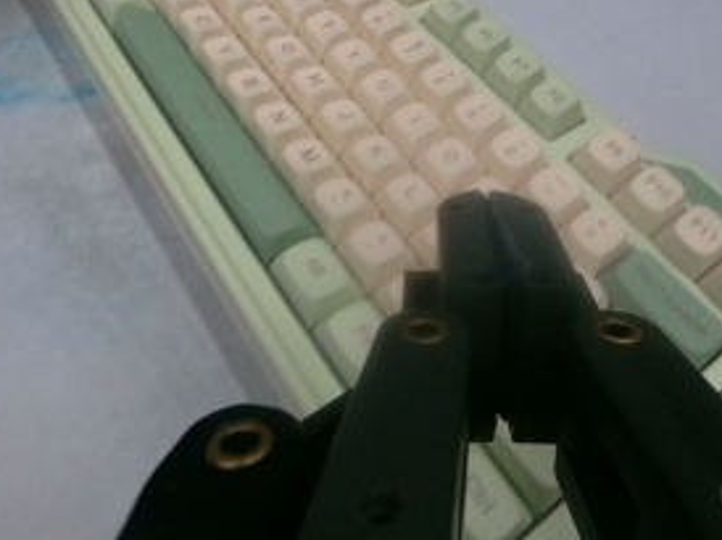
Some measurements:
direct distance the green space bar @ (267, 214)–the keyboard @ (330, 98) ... 0.05 meters.
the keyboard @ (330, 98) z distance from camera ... 0.20 meters.
